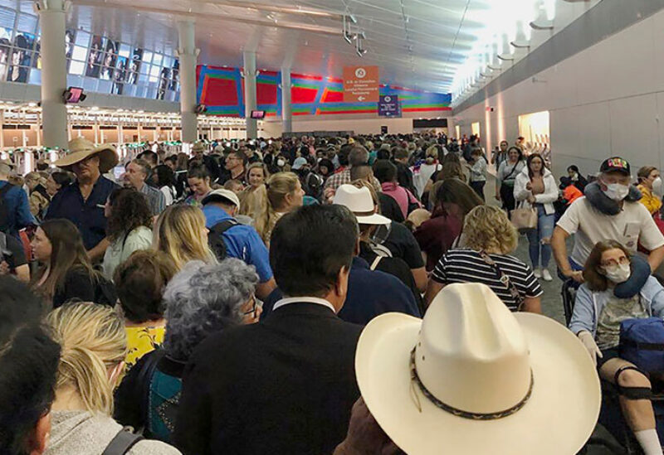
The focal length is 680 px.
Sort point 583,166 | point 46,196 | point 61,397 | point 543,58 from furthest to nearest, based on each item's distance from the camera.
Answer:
point 543,58 > point 583,166 > point 46,196 > point 61,397

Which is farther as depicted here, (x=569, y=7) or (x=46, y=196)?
(x=569, y=7)

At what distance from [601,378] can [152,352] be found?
2.67 metres

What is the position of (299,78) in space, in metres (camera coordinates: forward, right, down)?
(61.53, -2.98, -13.58)

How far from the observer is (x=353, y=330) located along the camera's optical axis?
1.96m

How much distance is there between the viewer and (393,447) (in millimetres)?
1295

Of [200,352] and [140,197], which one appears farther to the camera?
[140,197]

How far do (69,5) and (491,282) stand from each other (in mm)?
19303

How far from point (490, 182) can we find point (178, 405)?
73.3 feet

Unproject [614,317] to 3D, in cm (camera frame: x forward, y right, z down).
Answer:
(413, 173, 55)

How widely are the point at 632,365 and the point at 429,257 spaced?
179cm

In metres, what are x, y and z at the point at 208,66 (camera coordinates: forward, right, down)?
(58.25, -10.61, -13.86)

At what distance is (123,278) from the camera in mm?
3045

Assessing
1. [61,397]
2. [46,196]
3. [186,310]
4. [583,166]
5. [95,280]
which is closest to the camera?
[61,397]

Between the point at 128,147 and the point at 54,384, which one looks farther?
the point at 128,147

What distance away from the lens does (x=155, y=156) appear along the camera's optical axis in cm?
1145

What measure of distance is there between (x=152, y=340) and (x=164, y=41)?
39.6 m

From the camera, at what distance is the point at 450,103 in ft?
212

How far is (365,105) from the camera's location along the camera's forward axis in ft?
205

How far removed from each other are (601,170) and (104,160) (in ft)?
13.3

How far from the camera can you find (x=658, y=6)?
27.0 feet

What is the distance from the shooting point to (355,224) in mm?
2252

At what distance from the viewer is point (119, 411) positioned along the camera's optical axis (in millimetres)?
2479
